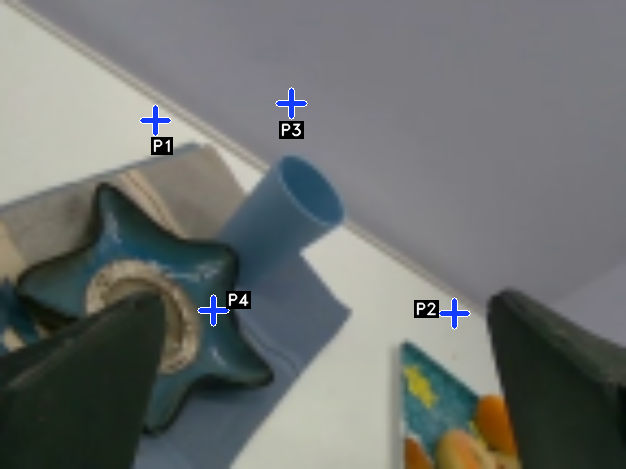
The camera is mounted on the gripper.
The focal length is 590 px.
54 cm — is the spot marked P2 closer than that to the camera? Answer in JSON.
{"answer": false}
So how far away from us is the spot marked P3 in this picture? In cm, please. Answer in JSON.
{"answer_cm": 76.2}
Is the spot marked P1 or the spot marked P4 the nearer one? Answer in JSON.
{"answer": "spot marked P4"}
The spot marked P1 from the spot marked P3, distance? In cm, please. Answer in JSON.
{"answer_cm": 17.4}
